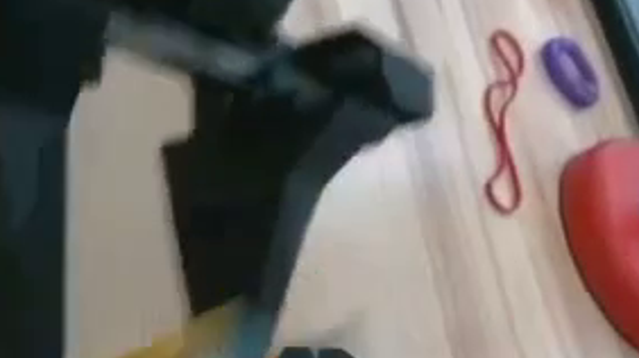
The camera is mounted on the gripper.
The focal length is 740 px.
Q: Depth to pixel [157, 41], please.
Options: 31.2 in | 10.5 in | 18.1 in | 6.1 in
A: 6.1 in
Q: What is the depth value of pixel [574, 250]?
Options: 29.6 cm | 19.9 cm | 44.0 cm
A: 44.0 cm
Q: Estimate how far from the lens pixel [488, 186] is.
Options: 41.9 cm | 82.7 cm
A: 41.9 cm
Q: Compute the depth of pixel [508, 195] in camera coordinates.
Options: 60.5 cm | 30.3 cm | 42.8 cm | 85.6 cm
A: 42.8 cm
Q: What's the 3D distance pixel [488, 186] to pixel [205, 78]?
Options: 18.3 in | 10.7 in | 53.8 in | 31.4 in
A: 10.7 in
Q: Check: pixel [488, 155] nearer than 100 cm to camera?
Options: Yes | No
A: Yes
